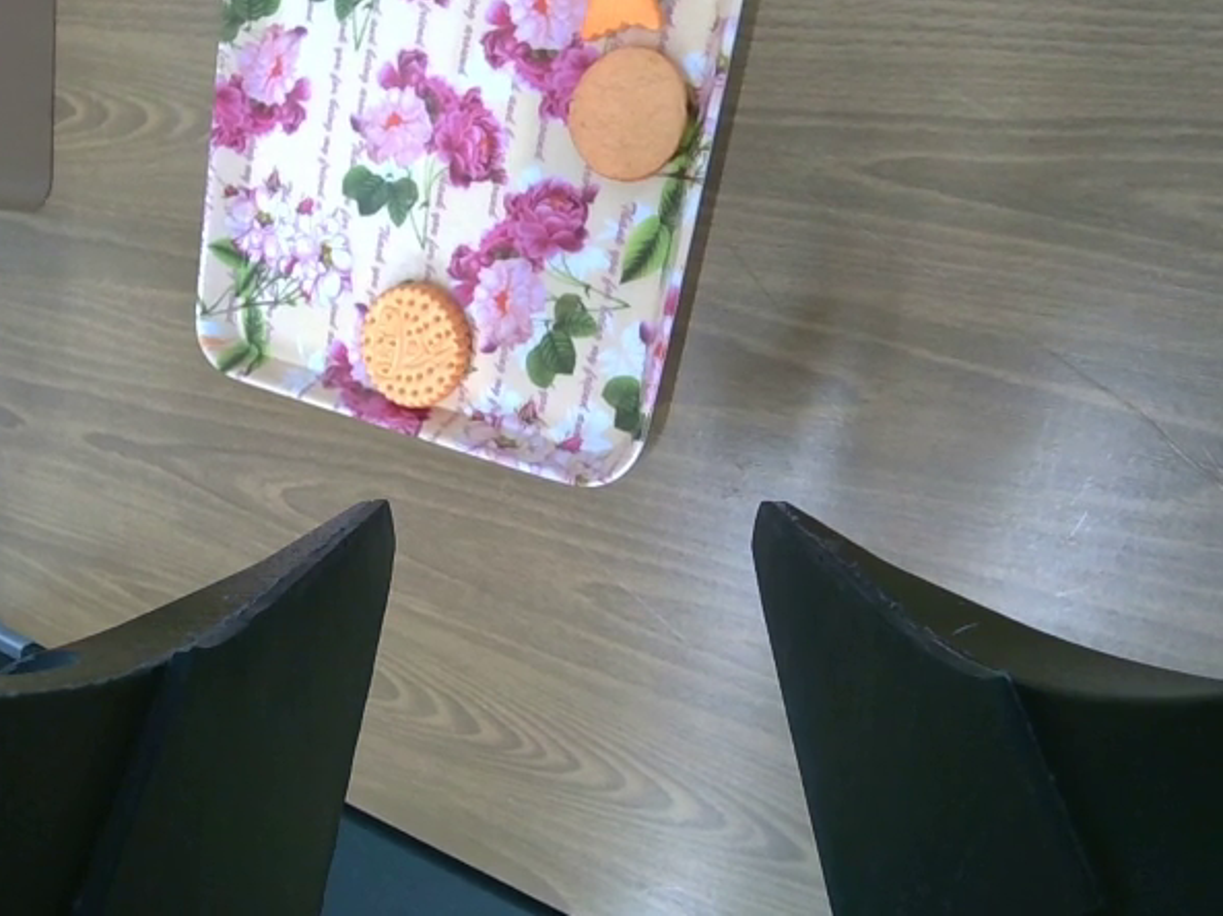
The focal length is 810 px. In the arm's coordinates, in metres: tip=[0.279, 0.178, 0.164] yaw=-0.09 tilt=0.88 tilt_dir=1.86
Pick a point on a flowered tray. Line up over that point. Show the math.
Flowered tray: at (405, 64)
Going straight down, the gripper lands at: (741, 437)
Error right in the image: about -0.128 m
Error up in the image: about 0.141 m
Image right, in the arm's axes = (cos(yaw), sin(yaw)) = (cos(-0.09), sin(-0.09)) = (0.996, -0.090)
Image up, in the arm's axes = (-sin(yaw), cos(yaw)) = (0.090, 0.996)
Move = error right * image right + error up * image up = -0.128 * (0.996, -0.090) + 0.141 * (0.090, 0.996) = (-0.115, 0.152) m
Goal = tip + move = (0.279, 0.178) + (-0.115, 0.152) = (0.164, 0.330) m
Length of the move = sqrt((-0.115)^2 + 0.152^2) = 0.191 m
Already lined up (within 0.02 m)? 0.191 >= 0.02, so no
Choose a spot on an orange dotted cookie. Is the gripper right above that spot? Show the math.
Orange dotted cookie: at (413, 329)
Going straight down, the gripper lands at: (741, 437)
Error right in the image: about -0.123 m
Error up in the image: about 0.039 m
Image right, in the arm's axes = (cos(yaw), sin(yaw)) = (cos(-0.09), sin(-0.09)) = (0.996, -0.090)
Image up, in the arm's axes = (-sin(yaw), cos(yaw)) = (0.090, 0.996)
Move = error right * image right + error up * image up = -0.123 * (0.996, -0.090) + 0.039 * (0.090, 0.996) = (-0.119, 0.050) m
Goal = tip + move = (0.279, 0.178) + (-0.119, 0.050) = (0.160, 0.228) m
Length of the move = sqrt((-0.119)^2 + 0.050^2) = 0.129 m
Lined up (within 0.02 m)? 0.129 >= 0.02, so no
